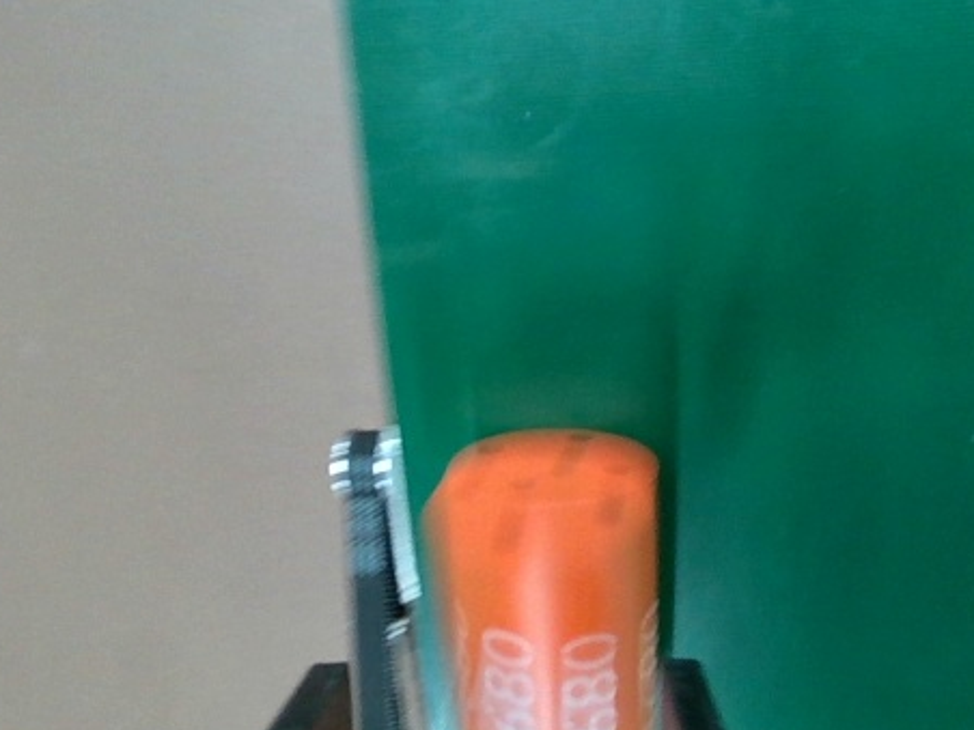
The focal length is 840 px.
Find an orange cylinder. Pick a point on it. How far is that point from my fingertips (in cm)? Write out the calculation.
Where the fingertips would meet: pixel (508, 702), depth ≈ 16.4 cm
Orange cylinder: pixel (544, 638), depth ≈ 13.5 cm
Ahead = object depth − fingertip depth = 13.5 − 16.4 = -2.9 cm
Right of the fingertips ≈ 0.8 cm
Down from the fingertips ≈ -2.1 cm
Straight-line distance = √(ahead² + right² + down²) = √((-2.9)² + 0.8² + (-2.1)²) = 3.7 cm
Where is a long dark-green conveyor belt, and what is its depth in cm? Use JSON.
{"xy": [770, 184], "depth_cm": 16.9}
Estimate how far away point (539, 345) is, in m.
0.18
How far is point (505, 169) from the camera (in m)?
0.17
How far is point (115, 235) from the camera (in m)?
0.26
